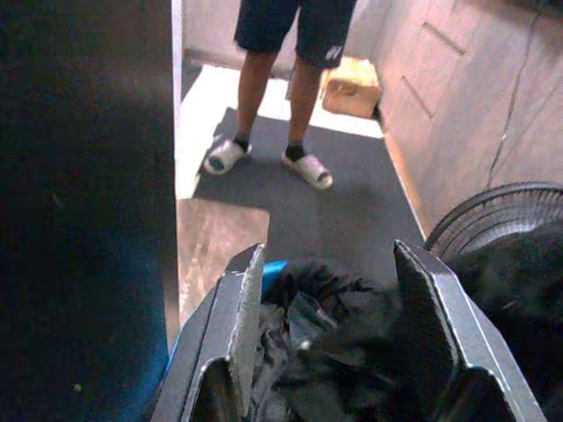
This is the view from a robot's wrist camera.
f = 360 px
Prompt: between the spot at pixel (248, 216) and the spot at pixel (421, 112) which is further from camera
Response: spot at pixel (421, 112)

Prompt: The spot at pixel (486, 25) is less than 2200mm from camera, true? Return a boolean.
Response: True

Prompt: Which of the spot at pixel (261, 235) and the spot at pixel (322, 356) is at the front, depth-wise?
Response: spot at pixel (322, 356)

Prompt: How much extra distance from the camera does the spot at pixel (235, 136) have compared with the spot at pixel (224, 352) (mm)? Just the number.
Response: 1266

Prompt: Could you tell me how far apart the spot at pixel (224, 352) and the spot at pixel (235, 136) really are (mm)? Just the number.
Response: 1313

